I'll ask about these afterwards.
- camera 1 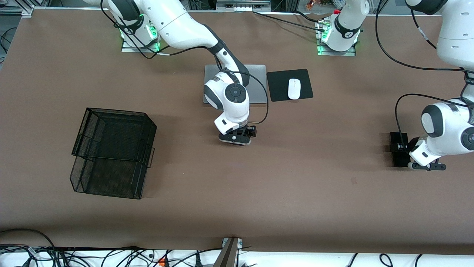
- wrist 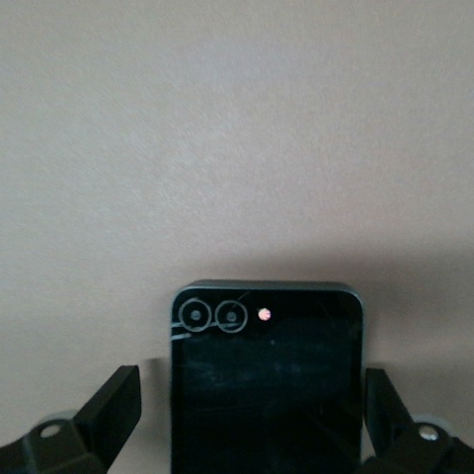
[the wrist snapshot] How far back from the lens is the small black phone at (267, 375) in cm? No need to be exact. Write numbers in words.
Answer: fourteen centimetres
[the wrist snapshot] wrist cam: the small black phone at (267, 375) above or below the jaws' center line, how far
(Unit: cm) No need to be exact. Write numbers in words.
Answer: one centimetre up
